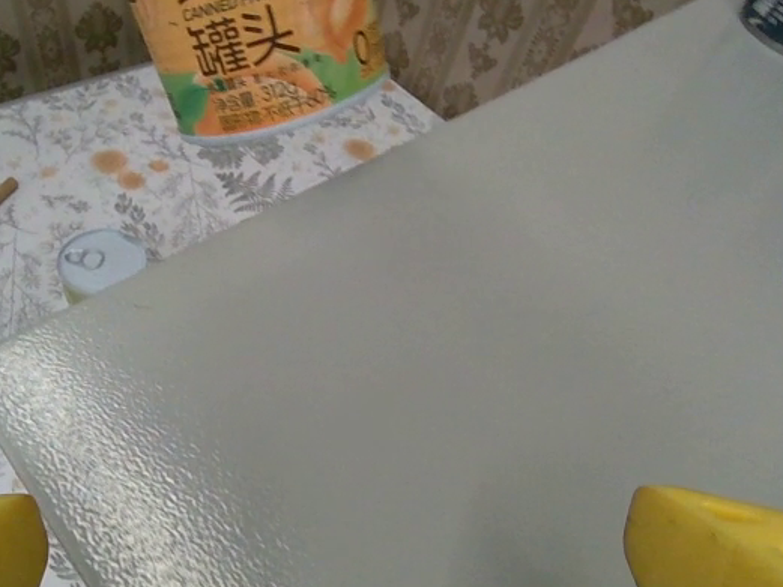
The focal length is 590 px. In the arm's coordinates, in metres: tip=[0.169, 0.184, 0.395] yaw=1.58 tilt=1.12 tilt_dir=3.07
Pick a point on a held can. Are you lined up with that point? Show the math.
Held can: at (250, 26)
Spot straight below the gripper: (308, 570)
Error right in the image: about -0.024 m
Error up in the image: about 0.122 m
Image right, in the arm's axes = (cos(yaw), sin(yaw)) = (cos(1.58), sin(1.58)) = (-0.009, 1.000)
Image up, in the arm's axes = (-sin(yaw), cos(yaw)) = (-1.000, -0.009)
Move = error right * image right + error up * image up = -0.024 * (-0.009, 1.000) + 0.122 * (-1.000, -0.009) = (-0.122, -0.025) m
Target = tip + move = (0.169, 0.184) + (-0.122, -0.025) = (0.047, 0.159) m
Length of the move = sqrt((-0.122)^2 + (-0.025)^2) = 0.125 m
Lined up (within 0.02 m)? 0.125 >= 0.02, so no
